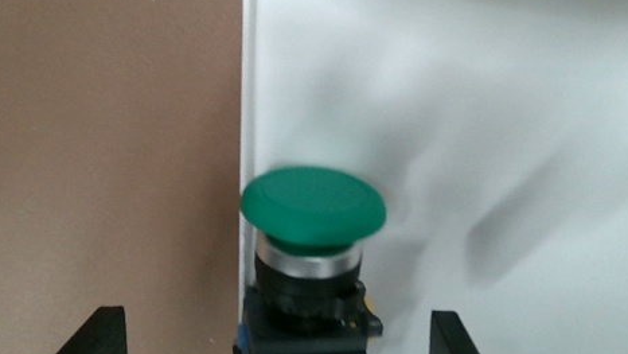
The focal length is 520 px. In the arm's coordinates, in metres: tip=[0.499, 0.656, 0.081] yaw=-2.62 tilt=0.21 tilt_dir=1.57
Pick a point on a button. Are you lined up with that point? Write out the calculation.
Button: pixel (311, 314)
Where the gripper would land: (282, 323)
Gap right in the picture ≈ 0.010 m
Gap up in the picture ≈ 0.012 m
Picture right, in the arm's axes = (cos(yaw), sin(yaw)) = (cos(-2.62), sin(-2.62)) = (-0.867, -0.498)
Picture up, in the arm's axes = (-sin(yaw), cos(yaw)) = (0.498, -0.867)
Move = gap right × picture right + gap up × picture up = 0.010 × (-0.867, -0.498) + 0.012 × (0.498, -0.867) = (-0.003, -0.015) m
New position = tip + move = (0.499, 0.656) + (-0.003, -0.015) = (0.496, 0.641) m
Distance to move = √((-0.003)² + (-0.015)²) = 0.015 m
Lined up (within 0.02 m)? 0.015 < 0.02, so yes
